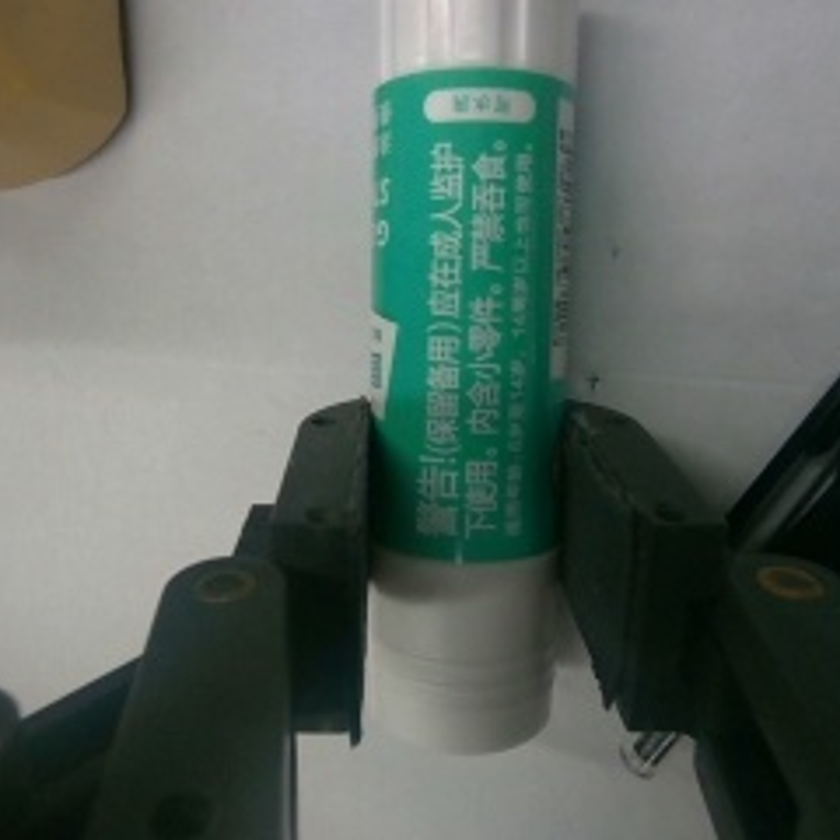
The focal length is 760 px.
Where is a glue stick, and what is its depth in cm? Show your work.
Pixel: (474, 99)
Endpoints: (371, 372), (560, 377)
Apparent size = sqrt((560 - 371)^2 + (377 - 372)^2) = 189 px
Actual size ≈ 2.0 cm
Distance from the camera = focal length * actual size / apparent size = 760 * 2.0 / 189 = 8.0 cm
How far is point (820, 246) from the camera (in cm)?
8.9
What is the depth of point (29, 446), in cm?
17.4
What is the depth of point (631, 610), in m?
0.070
